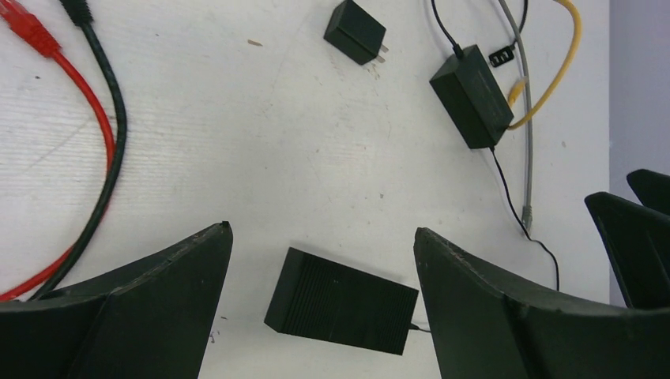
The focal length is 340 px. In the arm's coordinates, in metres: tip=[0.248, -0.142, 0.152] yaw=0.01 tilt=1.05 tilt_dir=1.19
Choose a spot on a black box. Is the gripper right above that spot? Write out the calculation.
Black box: pixel (338, 305)
Where the gripper would land: (227, 221)
Gap right in the picture ≈ 0.088 m
Gap up in the picture ≈ -0.072 m
Picture right, in the arm's axes = (cos(yaw), sin(yaw)) = (cos(0.01), sin(0.01)) = (1.000, 0.010)
Picture up, in the arm's axes = (-sin(yaw), cos(yaw)) = (-0.010, 1.000)
Move = gap right × picture right + gap up × picture up = 0.088 × (1.000, 0.010) + (-0.072) × (-0.010, 1.000) = (0.089, -0.071) m
Target = tip + move = (0.248, -0.142) + (0.089, -0.071) = (0.337, -0.213) m
Length of the move = √(0.089² + (-0.071)²) = 0.114 m
Lined up (within 0.02 m)? 0.114 ≥ 0.02, so no
